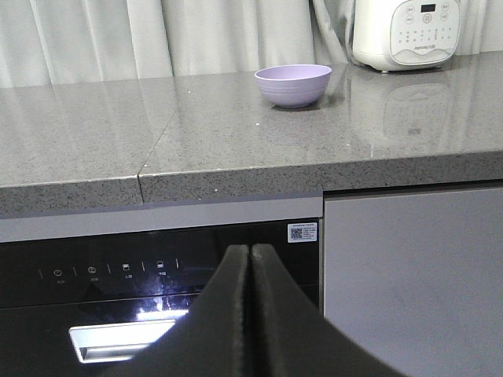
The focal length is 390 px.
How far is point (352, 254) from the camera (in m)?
0.551
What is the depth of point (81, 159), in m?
0.542
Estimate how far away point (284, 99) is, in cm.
66.6
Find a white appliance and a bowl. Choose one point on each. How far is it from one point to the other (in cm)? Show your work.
White appliance: pixel (413, 34), depth ≈ 82.6 cm
Bowl: pixel (294, 86), depth ≈ 64.1 cm
Gap in the image plane ≈ 30.4 cm
Depth gap = 82.6 - 64.1 = 18.5 cm
Total distance = √(gap in the image plane² + depth gap²) = √(30.4² + 18.5²) = 35.6 cm
